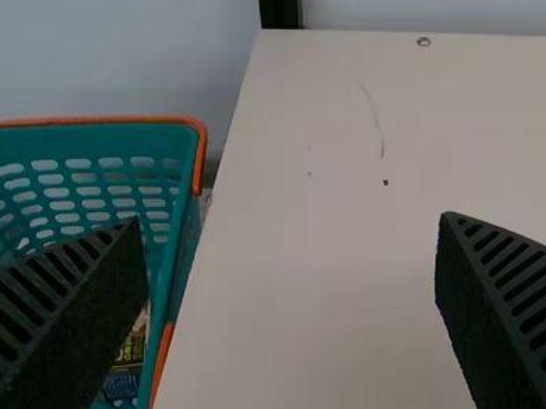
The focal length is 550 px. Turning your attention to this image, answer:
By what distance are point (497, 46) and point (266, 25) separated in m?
0.234

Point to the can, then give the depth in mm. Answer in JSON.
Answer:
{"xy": [127, 370], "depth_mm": 522}

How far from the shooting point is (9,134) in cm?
56.4

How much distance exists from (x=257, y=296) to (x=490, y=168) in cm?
20.6

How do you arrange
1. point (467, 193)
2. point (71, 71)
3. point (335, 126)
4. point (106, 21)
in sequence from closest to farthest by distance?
point (467, 193), point (335, 126), point (106, 21), point (71, 71)

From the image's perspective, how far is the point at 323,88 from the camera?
0.487m

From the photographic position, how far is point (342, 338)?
1.041 ft

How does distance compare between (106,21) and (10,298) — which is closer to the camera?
(10,298)

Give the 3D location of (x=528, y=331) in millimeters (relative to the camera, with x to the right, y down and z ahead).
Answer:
(43, 22, 88)

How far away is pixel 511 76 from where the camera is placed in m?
0.484

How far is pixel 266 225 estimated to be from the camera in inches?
15.01

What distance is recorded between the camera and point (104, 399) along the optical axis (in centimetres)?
53.6

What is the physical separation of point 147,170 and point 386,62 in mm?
269

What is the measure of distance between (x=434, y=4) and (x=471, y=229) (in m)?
0.515

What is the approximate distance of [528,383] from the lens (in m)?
0.079

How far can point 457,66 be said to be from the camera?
49.9 centimetres

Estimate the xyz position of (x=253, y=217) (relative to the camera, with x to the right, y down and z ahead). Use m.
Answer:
(-0.013, 0.009, 0.387)

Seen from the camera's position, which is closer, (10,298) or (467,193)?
(10,298)
